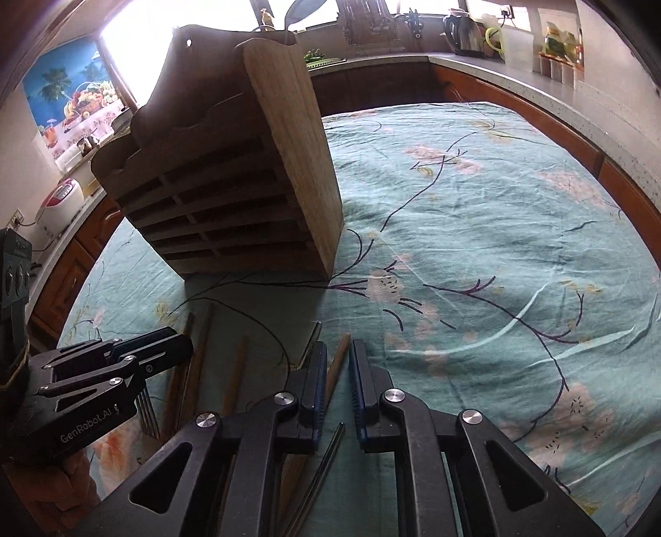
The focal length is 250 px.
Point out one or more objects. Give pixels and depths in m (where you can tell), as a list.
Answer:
- metal chopstick (330, 450): 0.091 m
- kettle (462, 29)
- rice cooker (57, 203)
- slatted wooden utensil holder (231, 186): 0.101 m
- stone counter (537, 83)

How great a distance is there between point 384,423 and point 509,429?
6.0cm

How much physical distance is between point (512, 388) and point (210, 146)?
16.3cm

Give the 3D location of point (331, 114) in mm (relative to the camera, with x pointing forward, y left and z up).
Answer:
(868, 15, 684)

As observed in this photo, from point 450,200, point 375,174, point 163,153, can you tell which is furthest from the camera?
point 375,174

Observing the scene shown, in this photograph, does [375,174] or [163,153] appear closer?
[163,153]

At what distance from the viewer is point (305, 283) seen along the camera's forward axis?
148mm

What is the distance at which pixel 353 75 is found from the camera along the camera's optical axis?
0.724 m

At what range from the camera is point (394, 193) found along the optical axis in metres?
0.177

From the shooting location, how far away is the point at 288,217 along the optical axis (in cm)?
11.3

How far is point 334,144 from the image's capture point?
0.842 ft

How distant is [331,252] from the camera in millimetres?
148

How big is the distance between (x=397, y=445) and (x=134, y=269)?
0.990 ft

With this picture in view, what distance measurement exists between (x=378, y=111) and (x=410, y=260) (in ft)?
0.955

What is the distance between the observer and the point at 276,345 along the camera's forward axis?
128mm

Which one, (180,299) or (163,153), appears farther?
(180,299)

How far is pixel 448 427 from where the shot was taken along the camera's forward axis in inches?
2.52

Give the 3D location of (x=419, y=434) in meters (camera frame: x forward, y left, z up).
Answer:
(0.059, -0.023, -0.042)
